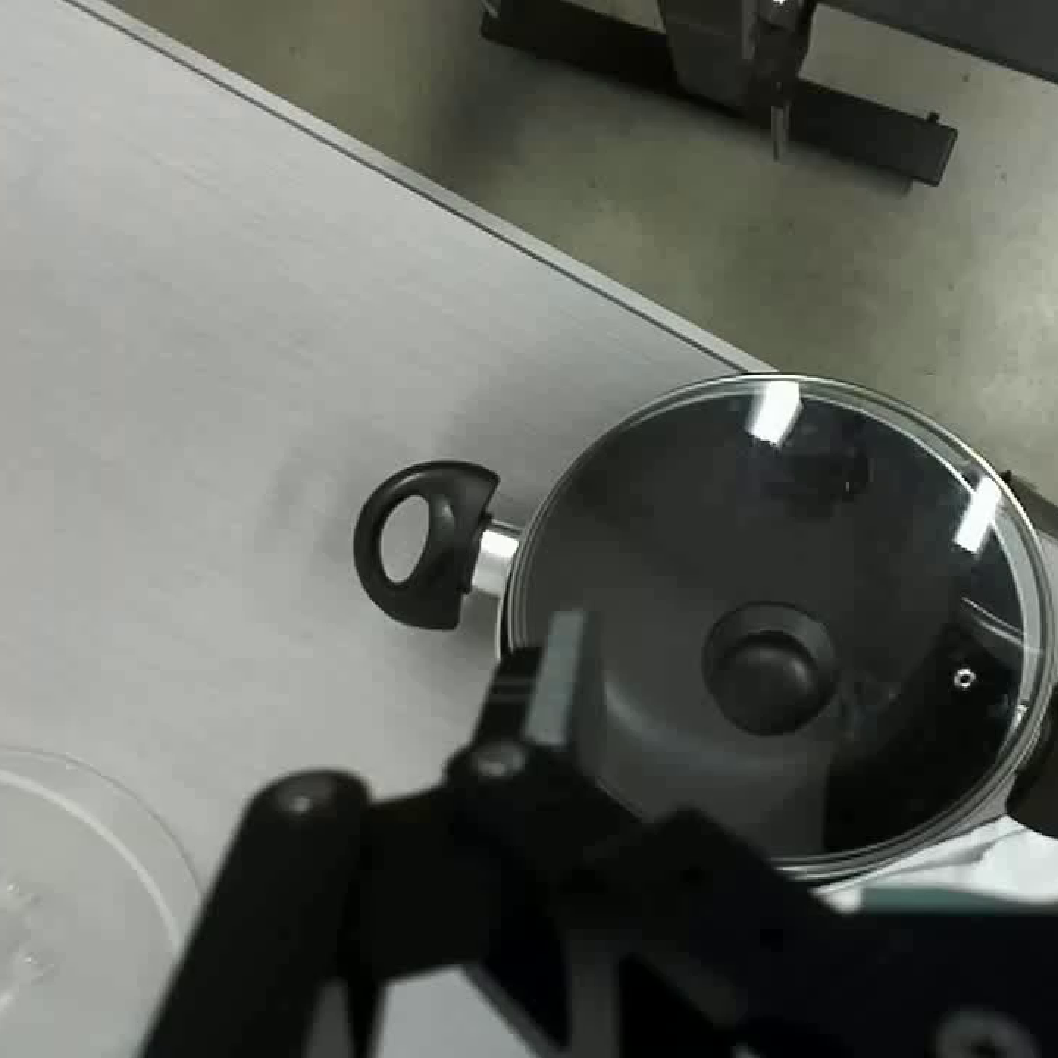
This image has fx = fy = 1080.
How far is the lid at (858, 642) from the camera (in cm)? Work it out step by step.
Physical size ≈ 24.5 cm
Edge pixels: (537, 516), (1040, 714)
Size in the image = √((1040 − 537)² + (714 − 516)²) = 541 px
Distance from the camera = focal length × physical size / size in the image = 1080 × 24.5 / 541 = 48.9 cm
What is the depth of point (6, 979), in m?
0.660
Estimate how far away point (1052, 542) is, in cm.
58.0
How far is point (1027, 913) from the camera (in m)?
0.097
